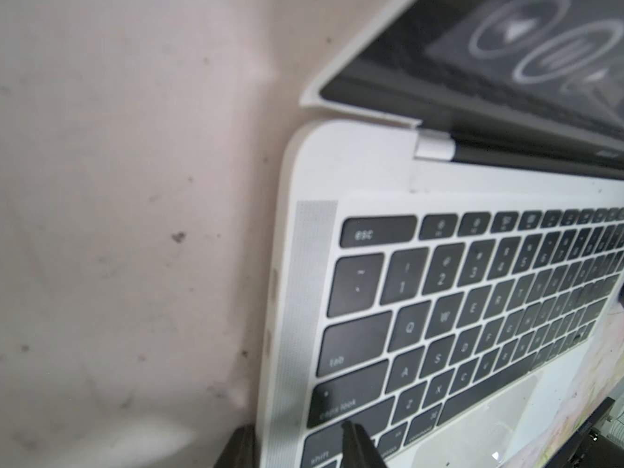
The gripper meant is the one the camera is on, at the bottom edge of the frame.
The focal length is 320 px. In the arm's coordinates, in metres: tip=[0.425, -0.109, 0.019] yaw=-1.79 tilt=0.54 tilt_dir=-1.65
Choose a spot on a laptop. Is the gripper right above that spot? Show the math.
Laptop: at (470, 204)
Where the gripper would land: (298, 443)
Gap right in the image ≈ 0.055 m
Gap up in the image ≈ 0.063 m
Image right, in the arm's axes = (cos(yaw), sin(yaw)) = (cos(-1.79), sin(-1.79)) = (-0.217, -0.976)
Image up, in the arm's axes = (-sin(yaw), cos(yaw)) = (0.976, -0.217)
Move = gap right × image right + gap up × image up = 0.055 × (-0.217, -0.976) + 0.063 × (0.976, -0.217) = (0.050, -0.067) m
New position = tip + move = (0.425, -0.109) + (0.050, -0.067) = (0.475, -0.176) m
Distance to move = √(0.050² + (-0.067)²) = 0.084 m
Lined up (within 0.02 m)? 0.084 ≥ 0.02, so no
